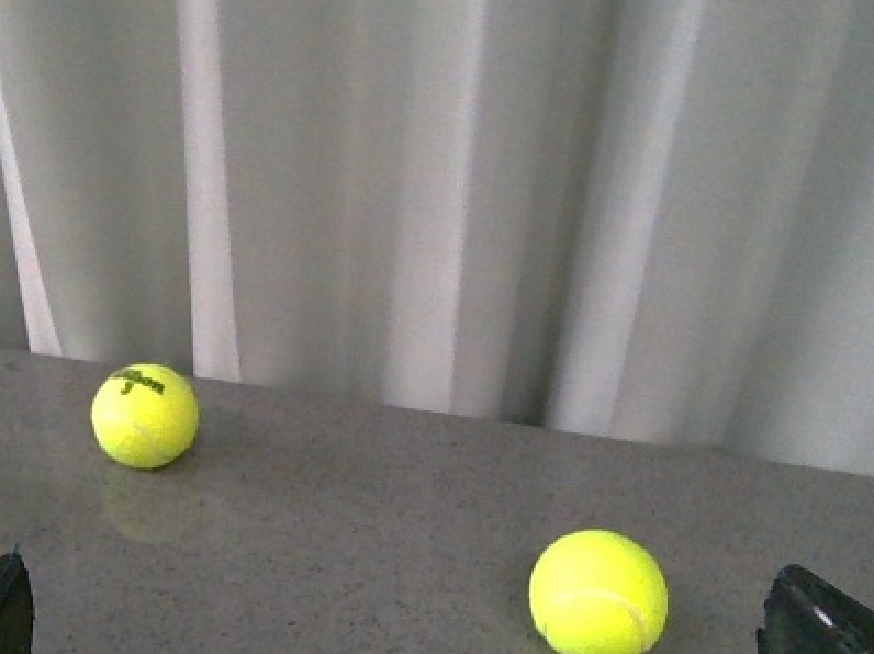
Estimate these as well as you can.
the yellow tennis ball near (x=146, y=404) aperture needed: 7.0 cm.
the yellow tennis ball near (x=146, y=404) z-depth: 55.7 cm.
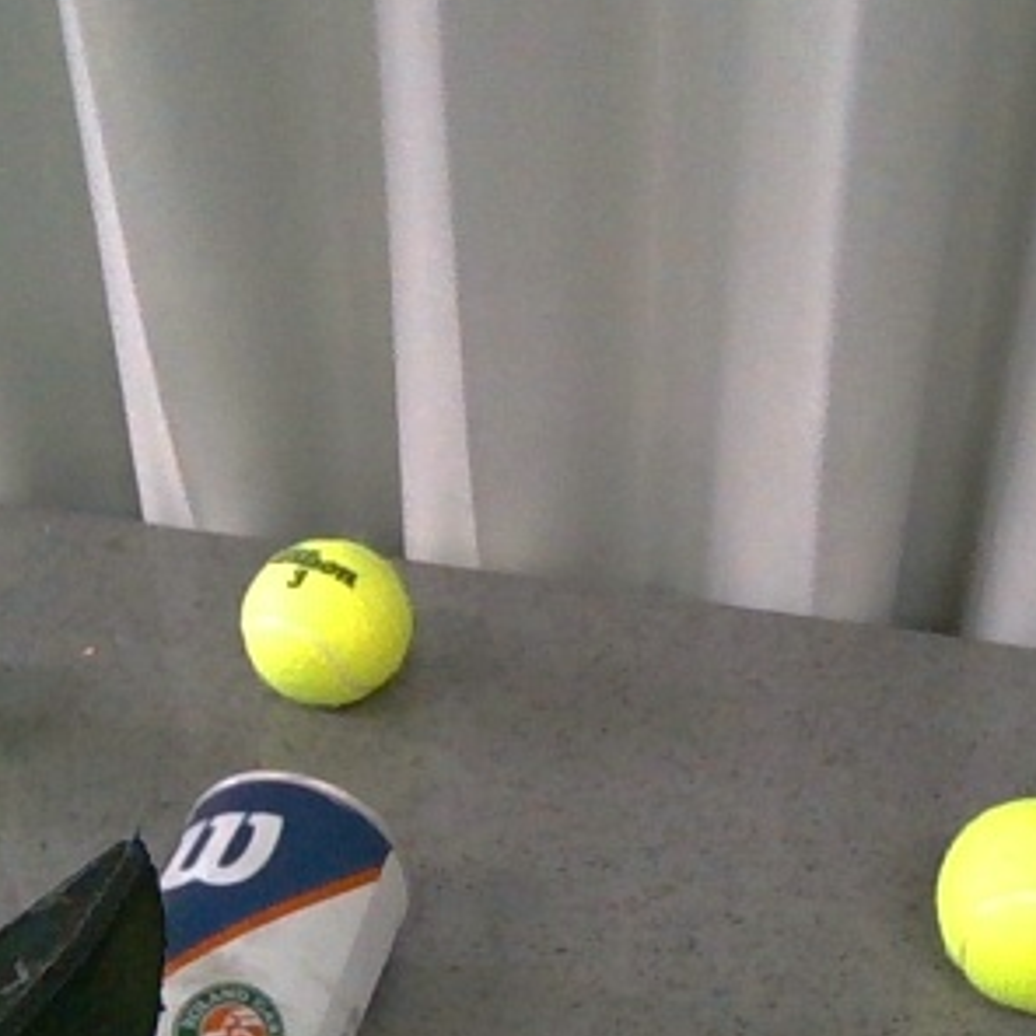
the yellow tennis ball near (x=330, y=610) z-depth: 56.0 cm.
